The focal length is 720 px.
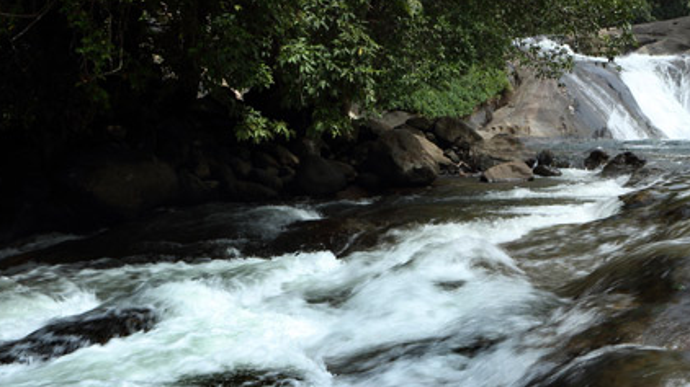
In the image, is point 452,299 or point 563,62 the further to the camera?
point 563,62

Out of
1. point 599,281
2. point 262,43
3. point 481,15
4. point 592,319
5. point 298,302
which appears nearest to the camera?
point 592,319

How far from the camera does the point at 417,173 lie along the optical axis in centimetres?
1345

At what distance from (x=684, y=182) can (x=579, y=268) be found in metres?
4.22

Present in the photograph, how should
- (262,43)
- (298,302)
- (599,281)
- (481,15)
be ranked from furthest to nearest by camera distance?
(481,15)
(262,43)
(298,302)
(599,281)

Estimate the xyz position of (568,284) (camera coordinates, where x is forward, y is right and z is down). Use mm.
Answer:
(6183, 1930, 788)

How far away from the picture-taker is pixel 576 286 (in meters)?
5.98

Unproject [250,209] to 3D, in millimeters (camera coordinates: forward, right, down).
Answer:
(11781, -1529, 258)

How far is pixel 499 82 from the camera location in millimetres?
26133

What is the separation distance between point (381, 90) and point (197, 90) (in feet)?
10.5

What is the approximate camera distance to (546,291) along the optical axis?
605cm

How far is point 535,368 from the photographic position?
4335mm

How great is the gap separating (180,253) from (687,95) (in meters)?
24.1

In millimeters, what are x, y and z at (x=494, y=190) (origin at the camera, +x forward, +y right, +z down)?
(12701, 2668, -63)

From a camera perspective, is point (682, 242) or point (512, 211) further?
point (512, 211)

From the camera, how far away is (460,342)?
5.15 meters

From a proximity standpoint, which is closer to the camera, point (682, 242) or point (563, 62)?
point (682, 242)

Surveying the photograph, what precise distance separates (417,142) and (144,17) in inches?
244

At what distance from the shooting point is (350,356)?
5.36 meters

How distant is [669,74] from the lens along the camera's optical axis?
27.9m

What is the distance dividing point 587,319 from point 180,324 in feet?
11.1

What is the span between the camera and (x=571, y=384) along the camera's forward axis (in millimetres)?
3723

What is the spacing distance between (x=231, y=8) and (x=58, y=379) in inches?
221
